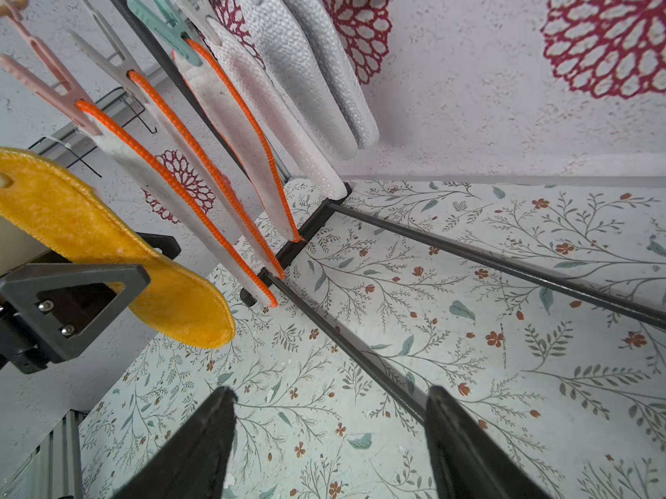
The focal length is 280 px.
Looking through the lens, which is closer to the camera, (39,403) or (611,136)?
(611,136)

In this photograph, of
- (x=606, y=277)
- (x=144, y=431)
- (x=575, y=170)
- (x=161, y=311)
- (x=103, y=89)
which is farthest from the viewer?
(x=103, y=89)

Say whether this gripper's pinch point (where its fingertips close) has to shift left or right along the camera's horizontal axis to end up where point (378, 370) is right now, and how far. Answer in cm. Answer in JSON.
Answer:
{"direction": "right", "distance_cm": 5.3}

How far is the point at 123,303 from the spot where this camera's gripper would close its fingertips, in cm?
18.1

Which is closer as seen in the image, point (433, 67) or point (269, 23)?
point (269, 23)

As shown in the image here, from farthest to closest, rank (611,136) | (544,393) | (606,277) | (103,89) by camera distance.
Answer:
(103,89), (611,136), (606,277), (544,393)

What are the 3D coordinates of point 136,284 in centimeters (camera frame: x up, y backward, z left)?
(-2.3, -19.7, 14.0)

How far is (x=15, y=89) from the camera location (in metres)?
0.481

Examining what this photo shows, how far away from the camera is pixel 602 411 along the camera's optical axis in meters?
0.235

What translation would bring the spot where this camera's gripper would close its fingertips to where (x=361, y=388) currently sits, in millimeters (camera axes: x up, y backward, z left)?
(-108, -246, -35)

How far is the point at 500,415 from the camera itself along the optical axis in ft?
0.869

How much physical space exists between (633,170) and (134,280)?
1.841 ft

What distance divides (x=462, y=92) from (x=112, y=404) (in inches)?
32.46

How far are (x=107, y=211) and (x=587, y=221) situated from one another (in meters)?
0.479

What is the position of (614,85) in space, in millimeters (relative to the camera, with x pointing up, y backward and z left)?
(175, -320, -323)

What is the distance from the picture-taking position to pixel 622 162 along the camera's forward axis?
1.195 feet

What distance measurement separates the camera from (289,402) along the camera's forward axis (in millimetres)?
374

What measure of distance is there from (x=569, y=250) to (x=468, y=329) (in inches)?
5.70

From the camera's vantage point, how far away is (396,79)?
457 millimetres

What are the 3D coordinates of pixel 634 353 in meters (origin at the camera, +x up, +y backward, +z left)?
(-0.084, -0.247, -0.262)

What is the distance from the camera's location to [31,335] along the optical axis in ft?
0.608

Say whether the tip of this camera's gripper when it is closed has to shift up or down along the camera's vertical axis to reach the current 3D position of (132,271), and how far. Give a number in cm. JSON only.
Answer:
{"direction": "up", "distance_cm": 3.5}

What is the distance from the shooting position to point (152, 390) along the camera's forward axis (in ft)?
1.720

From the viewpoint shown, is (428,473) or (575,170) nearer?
(428,473)

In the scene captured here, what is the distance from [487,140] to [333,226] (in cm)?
30.2

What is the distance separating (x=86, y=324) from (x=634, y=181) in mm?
585

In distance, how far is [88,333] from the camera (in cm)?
19.3
